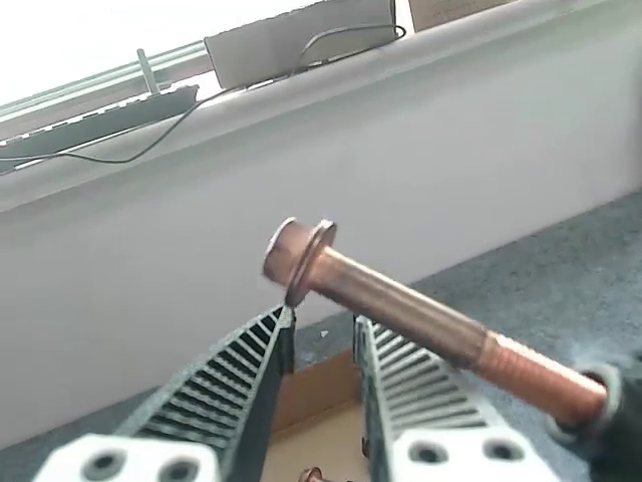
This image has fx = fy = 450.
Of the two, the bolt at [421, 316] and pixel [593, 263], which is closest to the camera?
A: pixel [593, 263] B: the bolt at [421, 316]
B
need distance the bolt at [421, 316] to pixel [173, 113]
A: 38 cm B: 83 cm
A
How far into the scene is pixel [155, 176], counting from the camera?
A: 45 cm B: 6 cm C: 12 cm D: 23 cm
A
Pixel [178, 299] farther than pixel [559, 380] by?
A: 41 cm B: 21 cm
A
